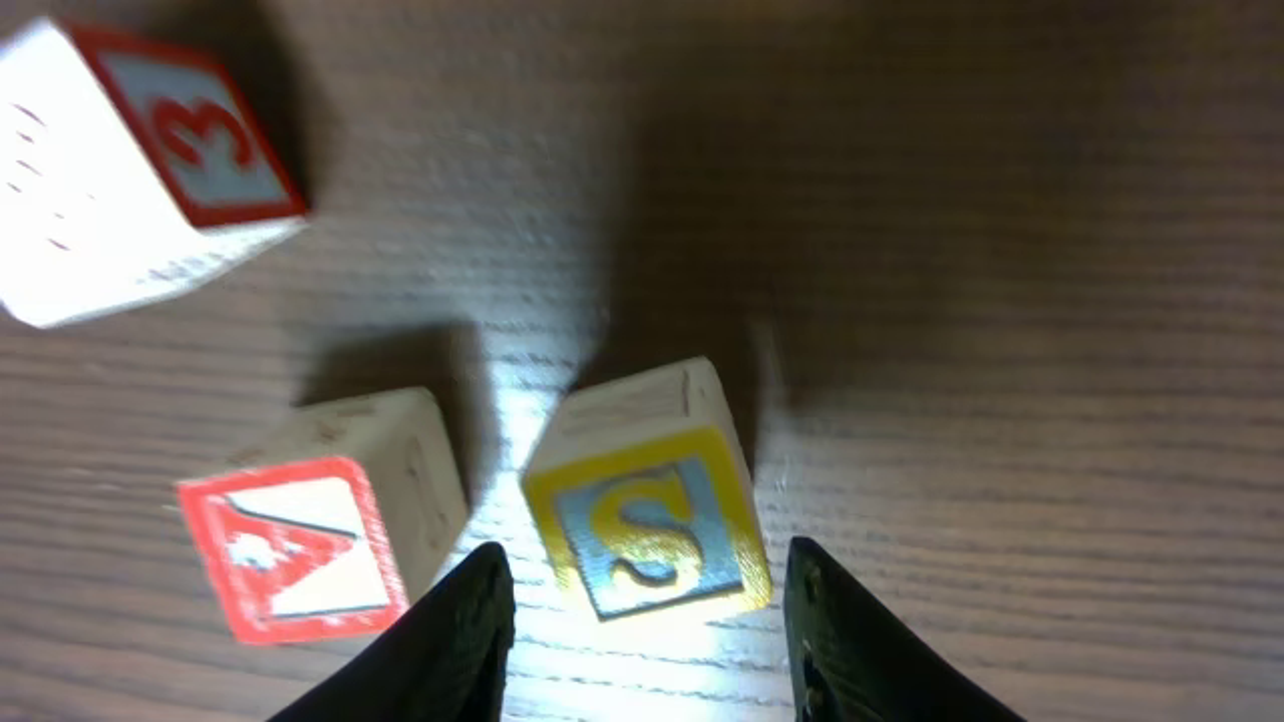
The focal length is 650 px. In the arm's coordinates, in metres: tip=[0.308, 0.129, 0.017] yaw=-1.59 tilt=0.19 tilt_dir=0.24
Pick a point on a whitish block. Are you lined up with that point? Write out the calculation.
Whitish block: at (634, 484)
Going straight down, the gripper lands at: (634, 597)
Error right in the image ≈ 0.000 m
Error up in the image ≈ 0.018 m
Image right, in the arm's axes = (cos(yaw), sin(yaw)) = (cos(-1.59), sin(-1.59)) = (-0.019, -1.000)
Image up, in the arm's axes = (-sin(yaw), cos(yaw)) = (1.000, -0.019)
Move = error right * image right + error up * image up = 0.000 * (-0.019, -1.000) + 0.018 * (1.000, -0.019) = (0.018, 0.000) m
New position = tip + move = (0.308, 0.129) + (0.018, 0.000) = (0.326, 0.129) m
Length of the move = sqrt(0.018^2 + 0.000^2) = 0.018 m
Lined up (within 0.02 m)? 0.018 < 0.02, so yes
